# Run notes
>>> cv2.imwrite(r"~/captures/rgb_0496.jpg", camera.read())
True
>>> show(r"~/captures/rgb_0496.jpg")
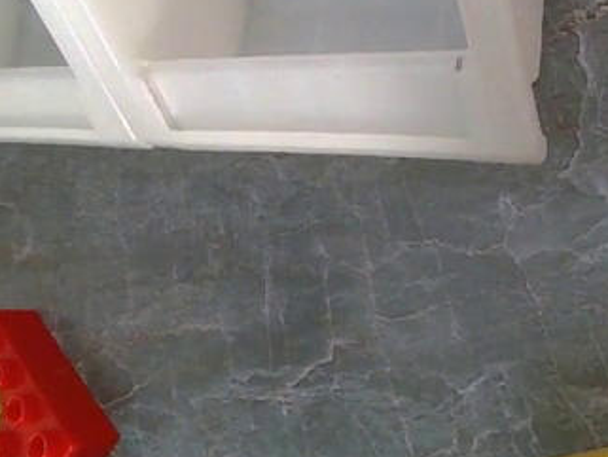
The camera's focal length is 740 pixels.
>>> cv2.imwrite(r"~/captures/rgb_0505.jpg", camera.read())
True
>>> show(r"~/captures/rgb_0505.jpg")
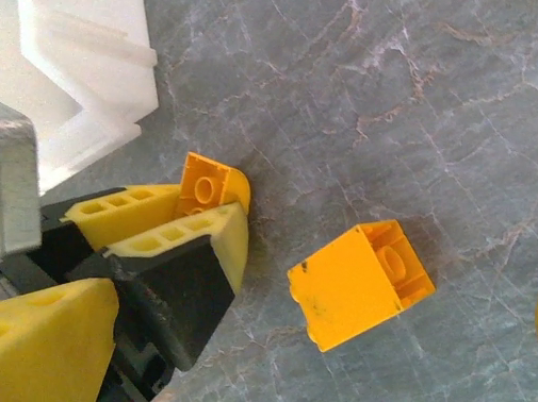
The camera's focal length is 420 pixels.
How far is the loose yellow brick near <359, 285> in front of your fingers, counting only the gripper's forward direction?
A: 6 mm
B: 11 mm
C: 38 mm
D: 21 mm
C

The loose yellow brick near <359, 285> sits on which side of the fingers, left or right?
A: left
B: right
B

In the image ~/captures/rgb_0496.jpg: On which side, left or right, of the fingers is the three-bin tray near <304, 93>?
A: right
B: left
B

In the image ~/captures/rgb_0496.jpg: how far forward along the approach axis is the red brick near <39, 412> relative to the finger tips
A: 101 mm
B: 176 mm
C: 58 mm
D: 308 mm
A

